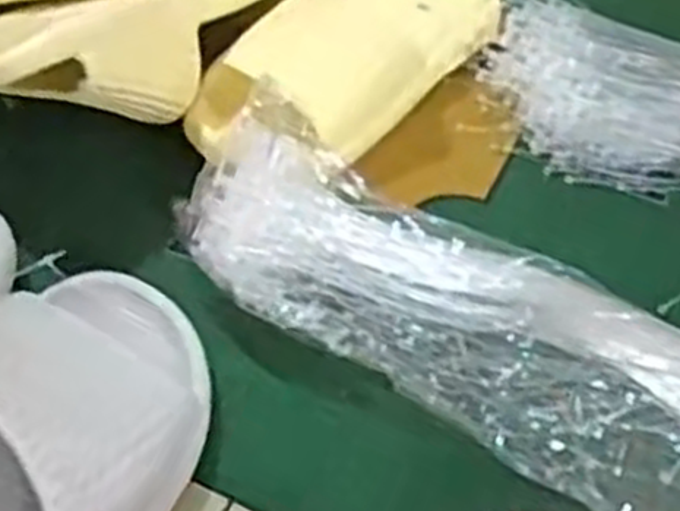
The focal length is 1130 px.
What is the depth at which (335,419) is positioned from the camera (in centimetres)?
51.0

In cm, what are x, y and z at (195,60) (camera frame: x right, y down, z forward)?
(-8.3, -11.1, 63.8)

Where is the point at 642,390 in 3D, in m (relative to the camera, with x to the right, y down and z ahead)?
(0.136, 0.061, 0.521)

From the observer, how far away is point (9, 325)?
0.468 metres

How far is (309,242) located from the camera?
1.755ft

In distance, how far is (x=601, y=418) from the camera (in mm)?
514

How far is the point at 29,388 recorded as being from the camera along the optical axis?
44.3 centimetres

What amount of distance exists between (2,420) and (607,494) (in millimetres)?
256

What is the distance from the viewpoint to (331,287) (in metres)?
0.532

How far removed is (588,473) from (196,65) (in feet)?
1.015

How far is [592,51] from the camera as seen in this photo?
717mm

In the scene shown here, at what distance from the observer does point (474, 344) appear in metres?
0.535

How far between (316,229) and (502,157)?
172 millimetres

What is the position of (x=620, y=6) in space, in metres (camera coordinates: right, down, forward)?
(0.215, -0.191, 0.874)

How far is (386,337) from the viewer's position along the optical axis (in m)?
0.529

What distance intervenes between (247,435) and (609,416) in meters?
0.162
